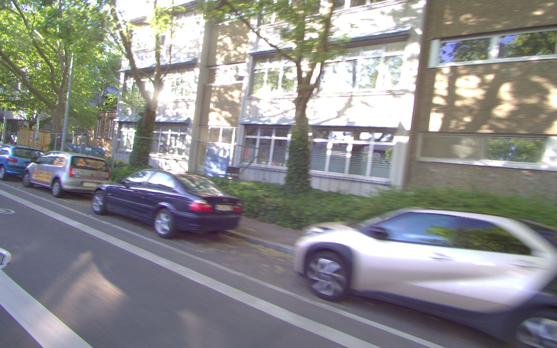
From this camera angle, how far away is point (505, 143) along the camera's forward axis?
12201 millimetres

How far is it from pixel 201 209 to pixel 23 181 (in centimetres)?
1034

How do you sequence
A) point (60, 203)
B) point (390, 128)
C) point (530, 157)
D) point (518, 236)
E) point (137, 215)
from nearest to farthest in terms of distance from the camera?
point (518, 236) → point (137, 215) → point (60, 203) → point (390, 128) → point (530, 157)

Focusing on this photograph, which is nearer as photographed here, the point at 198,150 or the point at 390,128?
the point at 390,128

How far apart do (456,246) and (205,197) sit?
4.51 meters

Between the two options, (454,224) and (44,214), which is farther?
(44,214)

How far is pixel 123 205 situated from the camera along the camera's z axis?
22.8 ft

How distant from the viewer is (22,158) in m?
11.4

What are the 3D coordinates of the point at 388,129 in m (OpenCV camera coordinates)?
(4.60, -2.13, 12.09)

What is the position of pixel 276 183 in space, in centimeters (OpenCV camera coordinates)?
(-16, 8, 1382)

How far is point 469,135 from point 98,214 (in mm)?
13081

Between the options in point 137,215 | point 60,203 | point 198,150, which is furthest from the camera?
point 198,150

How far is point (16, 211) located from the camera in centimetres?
649

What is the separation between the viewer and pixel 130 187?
6849 millimetres

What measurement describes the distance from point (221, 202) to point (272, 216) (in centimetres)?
292

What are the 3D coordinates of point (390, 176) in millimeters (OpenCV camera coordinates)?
(4675, -209, 12095)

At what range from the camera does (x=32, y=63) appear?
23659 mm

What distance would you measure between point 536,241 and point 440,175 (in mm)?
9220

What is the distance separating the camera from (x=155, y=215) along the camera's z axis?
6383 mm

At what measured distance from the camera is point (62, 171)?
30.0 feet

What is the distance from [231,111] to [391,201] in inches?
497

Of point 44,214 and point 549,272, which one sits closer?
point 549,272

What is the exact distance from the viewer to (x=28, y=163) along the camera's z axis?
37.9 feet
